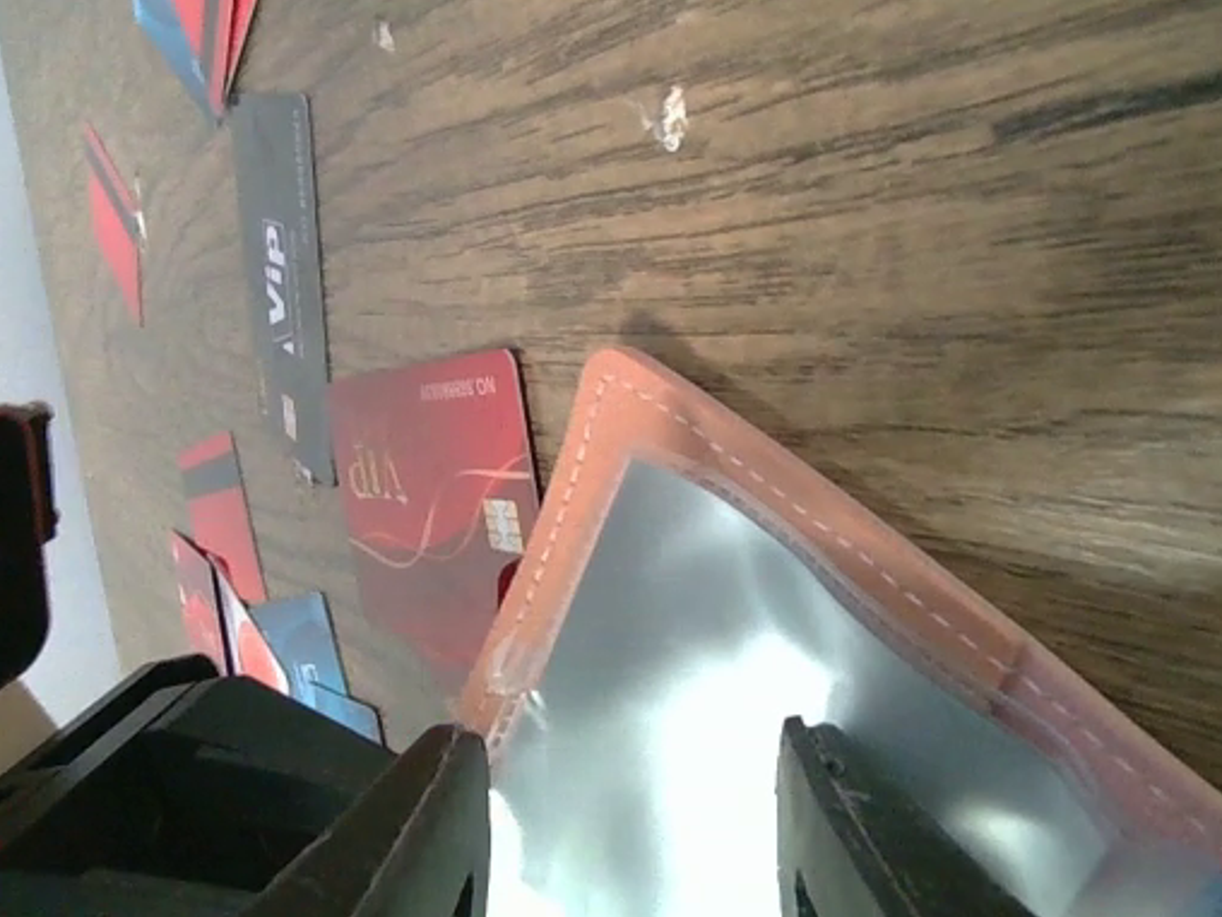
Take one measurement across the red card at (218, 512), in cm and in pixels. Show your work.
Actual span: about 5.1 cm
Edge pixels: (202, 442), (236, 590)
Span in the image = sqrt((236 - 202)^2 + (590 - 442)^2) = 152 px
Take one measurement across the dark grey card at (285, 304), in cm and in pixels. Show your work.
Actual span: about 8.6 cm
Edge pixels: (267, 95), (300, 464)
Span in the image = sqrt((300 - 267)^2 + (464 - 95)^2) = 370 px
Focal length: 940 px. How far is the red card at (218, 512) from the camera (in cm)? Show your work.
Distance = focal length * actual span / span in the image = 940 * 5.1 / 152 = 31.5 cm
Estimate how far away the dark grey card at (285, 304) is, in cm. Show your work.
Distance = focal length * actual span / span in the image = 940 * 8.6 / 370 = 21.8 cm
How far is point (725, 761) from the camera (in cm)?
10.4
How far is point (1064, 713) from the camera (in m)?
0.07
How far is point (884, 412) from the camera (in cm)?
8.6
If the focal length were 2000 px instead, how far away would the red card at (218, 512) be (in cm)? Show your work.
Distance = focal length * actual span / span in the image = 2000 * 5.1 / 152 = 67.1 cm
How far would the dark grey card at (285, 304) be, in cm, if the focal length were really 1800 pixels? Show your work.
Distance = focal length * actual span / span in the image = 1800 * 8.6 / 370 = 41.8 cm
